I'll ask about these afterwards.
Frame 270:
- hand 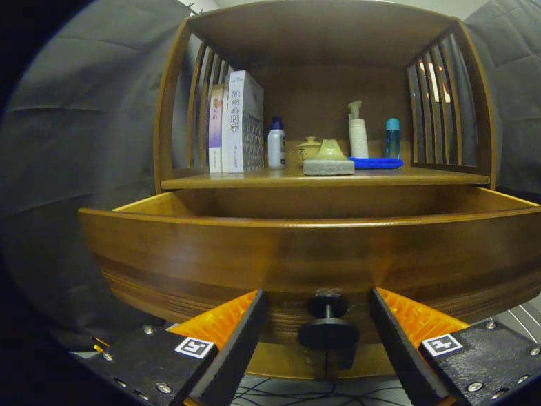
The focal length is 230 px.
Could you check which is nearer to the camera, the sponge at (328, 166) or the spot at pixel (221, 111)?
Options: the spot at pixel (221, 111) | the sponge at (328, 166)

the sponge at (328, 166)

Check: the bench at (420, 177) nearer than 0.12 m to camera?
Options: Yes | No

No

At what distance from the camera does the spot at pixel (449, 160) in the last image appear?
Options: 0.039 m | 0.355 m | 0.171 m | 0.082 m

0.355 m

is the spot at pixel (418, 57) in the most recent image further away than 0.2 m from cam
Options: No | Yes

Yes

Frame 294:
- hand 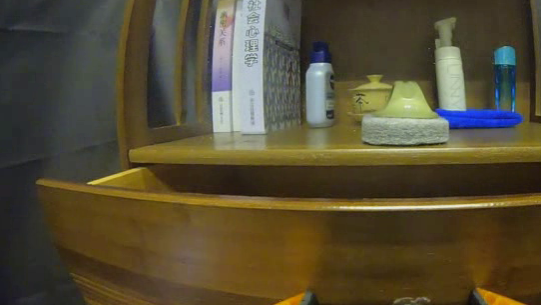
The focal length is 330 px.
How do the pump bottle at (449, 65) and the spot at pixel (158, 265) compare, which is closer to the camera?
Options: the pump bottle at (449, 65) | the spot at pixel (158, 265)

the spot at pixel (158, 265)

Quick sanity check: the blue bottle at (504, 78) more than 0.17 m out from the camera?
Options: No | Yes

Yes

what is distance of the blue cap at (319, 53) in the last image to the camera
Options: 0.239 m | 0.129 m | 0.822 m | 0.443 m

0.443 m

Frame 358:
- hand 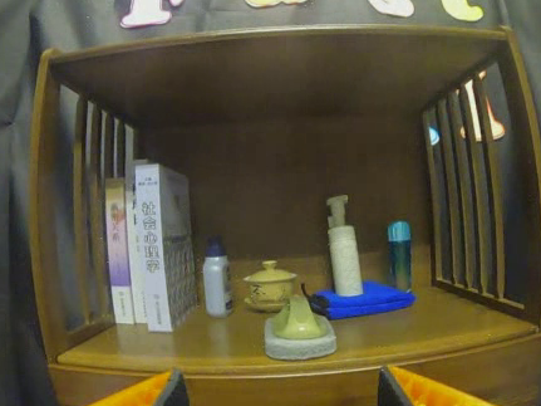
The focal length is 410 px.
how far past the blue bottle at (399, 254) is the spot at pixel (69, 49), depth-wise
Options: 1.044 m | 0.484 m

0.484 m

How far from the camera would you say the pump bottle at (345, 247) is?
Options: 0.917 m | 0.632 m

0.632 m

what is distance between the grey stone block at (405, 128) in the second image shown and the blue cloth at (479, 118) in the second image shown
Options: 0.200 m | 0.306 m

0.200 m

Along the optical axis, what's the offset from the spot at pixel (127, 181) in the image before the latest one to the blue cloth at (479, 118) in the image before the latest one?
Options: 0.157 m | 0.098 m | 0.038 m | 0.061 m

0.061 m

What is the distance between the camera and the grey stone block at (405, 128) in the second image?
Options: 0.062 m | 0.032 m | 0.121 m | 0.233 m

0.233 m

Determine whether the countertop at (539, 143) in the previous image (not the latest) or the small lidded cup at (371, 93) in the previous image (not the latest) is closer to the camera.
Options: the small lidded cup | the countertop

the countertop

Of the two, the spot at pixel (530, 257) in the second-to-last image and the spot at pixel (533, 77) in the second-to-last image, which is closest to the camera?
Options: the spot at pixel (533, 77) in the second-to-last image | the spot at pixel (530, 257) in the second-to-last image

the spot at pixel (530, 257) in the second-to-last image

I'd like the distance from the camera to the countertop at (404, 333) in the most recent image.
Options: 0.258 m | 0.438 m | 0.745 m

0.438 m

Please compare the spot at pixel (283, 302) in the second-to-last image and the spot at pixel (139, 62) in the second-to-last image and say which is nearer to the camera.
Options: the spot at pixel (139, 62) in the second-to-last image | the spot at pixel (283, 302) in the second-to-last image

the spot at pixel (283, 302) in the second-to-last image

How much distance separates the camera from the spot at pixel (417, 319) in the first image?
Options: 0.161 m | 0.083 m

0.083 m

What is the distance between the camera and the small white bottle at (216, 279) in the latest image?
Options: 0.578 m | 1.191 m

0.578 m

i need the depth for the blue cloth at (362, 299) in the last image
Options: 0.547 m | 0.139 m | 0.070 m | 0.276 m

0.547 m

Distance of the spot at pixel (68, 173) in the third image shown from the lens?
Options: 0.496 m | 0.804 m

0.496 m

